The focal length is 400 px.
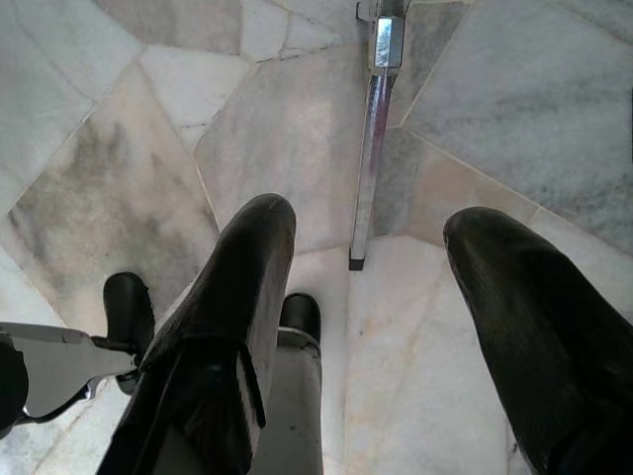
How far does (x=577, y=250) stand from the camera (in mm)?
618

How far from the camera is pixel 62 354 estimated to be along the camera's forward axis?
1.319 feet

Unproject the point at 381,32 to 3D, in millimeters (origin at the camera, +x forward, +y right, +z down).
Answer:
(288, 47, -145)

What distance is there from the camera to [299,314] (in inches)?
23.67

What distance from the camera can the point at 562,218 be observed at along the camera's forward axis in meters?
0.62

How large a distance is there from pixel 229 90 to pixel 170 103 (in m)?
0.10

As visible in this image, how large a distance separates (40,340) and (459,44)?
0.68m

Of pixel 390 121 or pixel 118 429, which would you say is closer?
pixel 118 429

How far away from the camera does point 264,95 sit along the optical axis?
64.4cm

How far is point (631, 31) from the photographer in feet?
2.04

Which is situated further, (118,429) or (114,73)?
(114,73)

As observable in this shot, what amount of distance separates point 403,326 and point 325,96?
1.258ft

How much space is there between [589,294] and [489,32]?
691 mm

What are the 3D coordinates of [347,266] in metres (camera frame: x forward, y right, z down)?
(0.630, 0.049, 0.054)

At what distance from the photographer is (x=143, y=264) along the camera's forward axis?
64.1 cm

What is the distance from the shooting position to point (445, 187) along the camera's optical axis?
62.5 cm

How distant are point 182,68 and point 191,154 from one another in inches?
5.68

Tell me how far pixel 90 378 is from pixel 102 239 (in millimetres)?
259

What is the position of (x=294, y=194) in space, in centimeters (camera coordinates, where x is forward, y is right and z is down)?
(63.6, -3.5, -6.0)

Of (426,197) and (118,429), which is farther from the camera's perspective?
(426,197)

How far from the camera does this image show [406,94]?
0.63 m
